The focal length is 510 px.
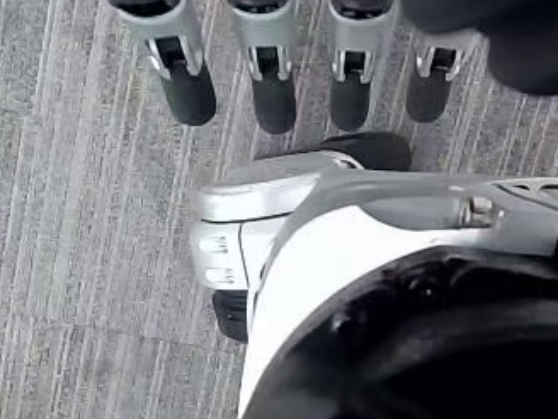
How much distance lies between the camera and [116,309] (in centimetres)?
64.5

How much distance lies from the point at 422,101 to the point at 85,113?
18.07 inches

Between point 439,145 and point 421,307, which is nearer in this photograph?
point 421,307

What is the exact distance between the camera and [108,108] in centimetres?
58.2

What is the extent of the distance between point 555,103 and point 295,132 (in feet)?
1.01

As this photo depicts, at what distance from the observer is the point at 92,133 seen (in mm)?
590

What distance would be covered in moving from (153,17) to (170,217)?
19.35 inches

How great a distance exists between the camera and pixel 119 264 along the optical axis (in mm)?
630

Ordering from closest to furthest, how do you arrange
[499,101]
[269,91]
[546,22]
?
[546,22]
[269,91]
[499,101]

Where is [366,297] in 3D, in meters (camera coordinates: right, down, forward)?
(0.016, 0.016, 0.095)

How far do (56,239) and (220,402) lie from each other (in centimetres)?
26.8

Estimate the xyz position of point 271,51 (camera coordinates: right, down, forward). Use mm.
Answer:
(-2, -46, 153)

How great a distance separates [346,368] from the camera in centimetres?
7.8

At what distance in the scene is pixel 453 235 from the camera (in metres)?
0.13

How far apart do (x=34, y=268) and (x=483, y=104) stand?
53.1cm

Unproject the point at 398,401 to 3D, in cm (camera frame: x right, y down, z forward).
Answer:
(1.7, 2.6, 7.0)

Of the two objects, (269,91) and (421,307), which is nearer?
(421,307)

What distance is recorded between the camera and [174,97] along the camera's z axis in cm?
17.7

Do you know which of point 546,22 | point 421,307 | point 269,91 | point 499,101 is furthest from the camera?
point 499,101

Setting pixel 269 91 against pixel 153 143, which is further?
pixel 153 143

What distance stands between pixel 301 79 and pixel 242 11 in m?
0.44

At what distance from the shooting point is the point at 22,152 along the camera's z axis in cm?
59.8

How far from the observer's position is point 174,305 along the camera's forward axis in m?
0.64
